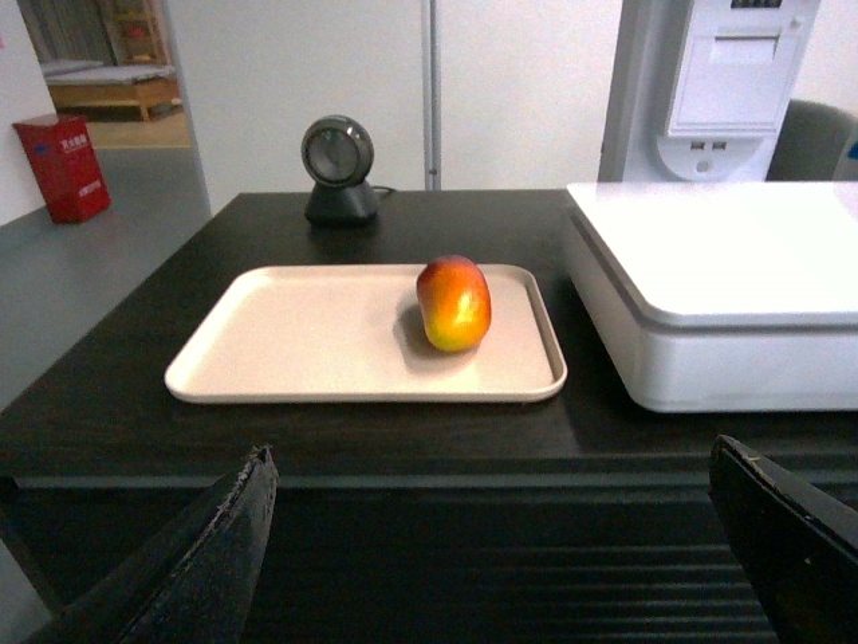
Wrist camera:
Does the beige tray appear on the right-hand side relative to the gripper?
No
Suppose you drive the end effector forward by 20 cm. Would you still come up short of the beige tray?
Yes
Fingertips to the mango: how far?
Roughly 32.4 cm
